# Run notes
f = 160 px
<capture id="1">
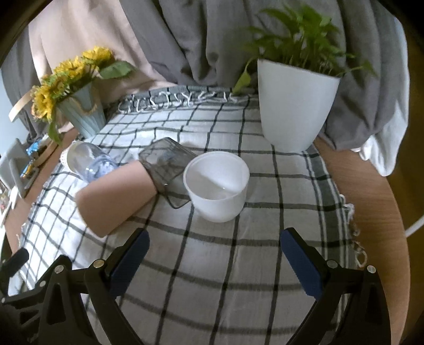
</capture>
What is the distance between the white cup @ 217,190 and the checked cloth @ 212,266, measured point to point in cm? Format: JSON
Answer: {"value_cm": 10.2}
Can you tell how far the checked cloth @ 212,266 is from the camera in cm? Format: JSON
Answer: {"value_cm": 16.5}
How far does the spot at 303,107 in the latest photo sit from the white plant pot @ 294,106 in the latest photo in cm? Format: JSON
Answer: {"value_cm": 1.4}
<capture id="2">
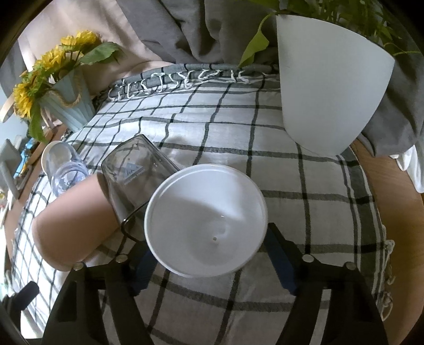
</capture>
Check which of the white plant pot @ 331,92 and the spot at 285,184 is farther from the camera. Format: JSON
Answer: {"value": "spot at 285,184"}
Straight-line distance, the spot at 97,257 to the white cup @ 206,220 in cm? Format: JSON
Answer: {"value_cm": 13.9}
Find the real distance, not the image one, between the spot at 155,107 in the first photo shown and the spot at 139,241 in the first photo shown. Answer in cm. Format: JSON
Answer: {"value_cm": 43.4}
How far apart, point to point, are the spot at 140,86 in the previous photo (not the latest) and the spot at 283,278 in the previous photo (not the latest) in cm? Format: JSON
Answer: {"value_cm": 58.4}
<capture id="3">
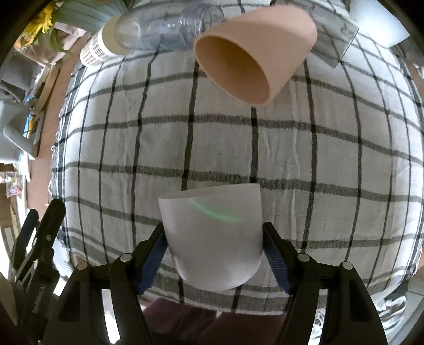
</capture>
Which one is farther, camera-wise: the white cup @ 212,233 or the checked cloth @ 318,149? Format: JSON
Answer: {"value": "checked cloth"}
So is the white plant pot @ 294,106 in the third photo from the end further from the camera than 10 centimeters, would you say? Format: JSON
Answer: {"value": true}
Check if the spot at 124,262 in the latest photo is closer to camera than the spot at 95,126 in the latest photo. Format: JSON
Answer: {"value": true}
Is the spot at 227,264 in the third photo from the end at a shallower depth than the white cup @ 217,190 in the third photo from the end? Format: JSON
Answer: {"value": true}
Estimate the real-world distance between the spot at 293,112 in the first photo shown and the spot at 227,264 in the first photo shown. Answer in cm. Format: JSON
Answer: {"value_cm": 22.1}
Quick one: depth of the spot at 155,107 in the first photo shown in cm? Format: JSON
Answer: {"value_cm": 42.0}
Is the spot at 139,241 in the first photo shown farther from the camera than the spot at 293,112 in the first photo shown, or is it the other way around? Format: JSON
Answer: {"value": "spot at 293,112 in the first photo shown"}
